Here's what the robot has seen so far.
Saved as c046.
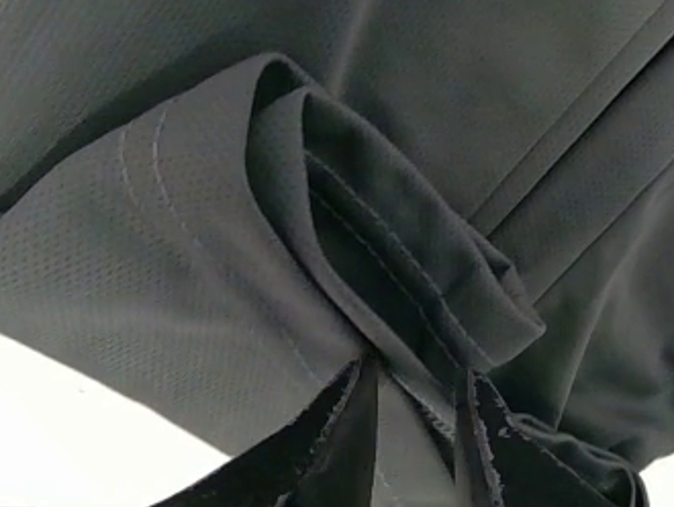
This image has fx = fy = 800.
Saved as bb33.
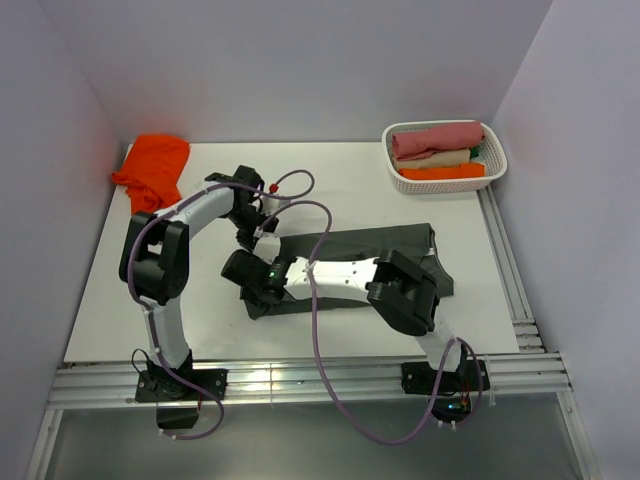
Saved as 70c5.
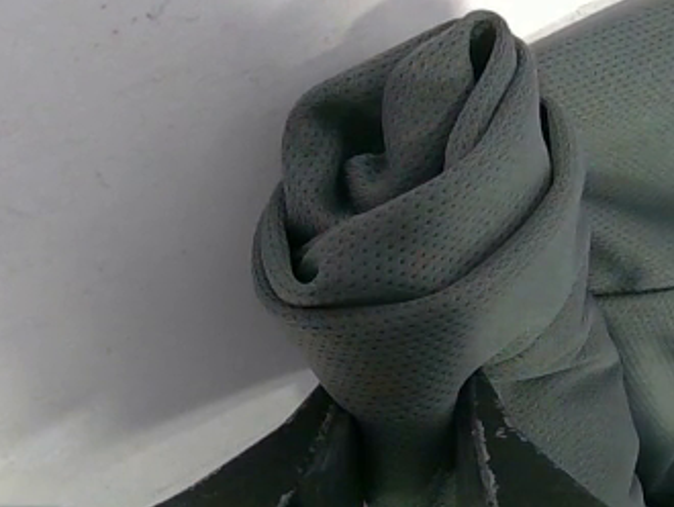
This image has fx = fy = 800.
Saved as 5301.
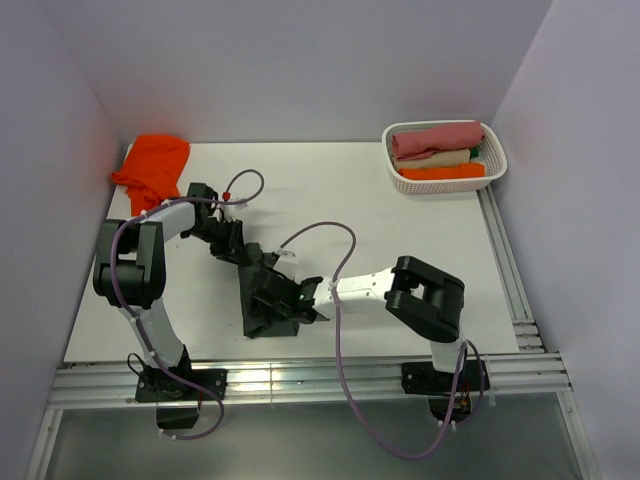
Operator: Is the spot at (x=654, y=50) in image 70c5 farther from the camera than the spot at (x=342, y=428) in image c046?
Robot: Yep
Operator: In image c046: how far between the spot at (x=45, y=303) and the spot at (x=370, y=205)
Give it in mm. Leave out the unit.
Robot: 61
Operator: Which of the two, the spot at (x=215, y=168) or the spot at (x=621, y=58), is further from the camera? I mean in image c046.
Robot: spot at (x=621, y=58)
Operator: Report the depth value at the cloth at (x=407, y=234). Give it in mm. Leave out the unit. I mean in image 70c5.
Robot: 113
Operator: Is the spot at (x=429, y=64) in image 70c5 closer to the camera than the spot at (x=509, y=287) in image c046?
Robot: Yep
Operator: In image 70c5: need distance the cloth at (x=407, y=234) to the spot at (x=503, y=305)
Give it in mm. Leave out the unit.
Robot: 21
